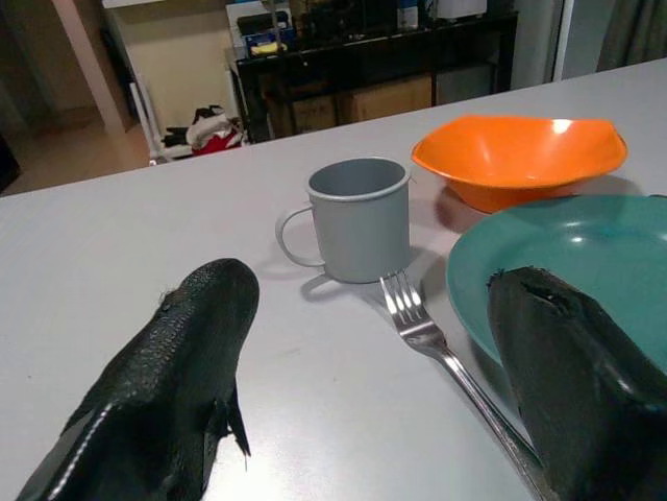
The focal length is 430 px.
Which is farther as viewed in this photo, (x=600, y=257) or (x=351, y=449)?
(x=600, y=257)

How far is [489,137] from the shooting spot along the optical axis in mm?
469

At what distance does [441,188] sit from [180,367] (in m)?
0.426

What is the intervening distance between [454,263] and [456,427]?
0.114m

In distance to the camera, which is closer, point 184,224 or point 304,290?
point 304,290

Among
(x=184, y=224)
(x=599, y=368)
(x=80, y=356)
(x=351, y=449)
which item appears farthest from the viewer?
(x=184, y=224)

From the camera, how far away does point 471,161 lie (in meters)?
0.464

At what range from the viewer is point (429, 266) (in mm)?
346

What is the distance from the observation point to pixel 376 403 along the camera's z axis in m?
0.244

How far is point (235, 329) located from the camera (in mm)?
88

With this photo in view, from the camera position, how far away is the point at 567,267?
0.314 m

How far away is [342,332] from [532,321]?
0.223 metres

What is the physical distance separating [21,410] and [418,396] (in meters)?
0.255

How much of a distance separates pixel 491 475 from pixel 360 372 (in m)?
0.092

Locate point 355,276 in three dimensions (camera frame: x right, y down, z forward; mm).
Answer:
(15, 19, 333)

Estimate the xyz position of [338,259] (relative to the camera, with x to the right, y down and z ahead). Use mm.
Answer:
(1, 6, 328)

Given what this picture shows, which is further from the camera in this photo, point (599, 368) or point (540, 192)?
point (540, 192)

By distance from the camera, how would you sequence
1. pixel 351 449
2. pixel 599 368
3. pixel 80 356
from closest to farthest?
pixel 599 368 < pixel 351 449 < pixel 80 356

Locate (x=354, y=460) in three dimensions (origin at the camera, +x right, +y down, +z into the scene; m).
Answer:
(0.009, 0.107, 0.217)

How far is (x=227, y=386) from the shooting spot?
8.6 cm

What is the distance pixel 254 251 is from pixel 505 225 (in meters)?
0.223

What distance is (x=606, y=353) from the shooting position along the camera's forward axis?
65 mm

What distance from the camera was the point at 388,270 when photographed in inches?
13.22
